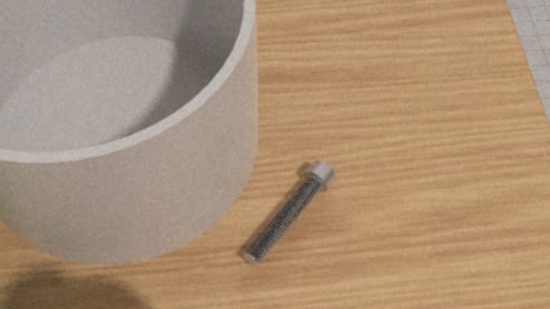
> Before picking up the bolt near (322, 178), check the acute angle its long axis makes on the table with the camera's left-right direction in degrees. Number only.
53
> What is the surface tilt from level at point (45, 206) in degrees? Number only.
89
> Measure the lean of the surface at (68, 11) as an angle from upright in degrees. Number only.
1
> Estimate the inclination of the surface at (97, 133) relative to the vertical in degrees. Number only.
90
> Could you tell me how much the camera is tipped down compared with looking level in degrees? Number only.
58
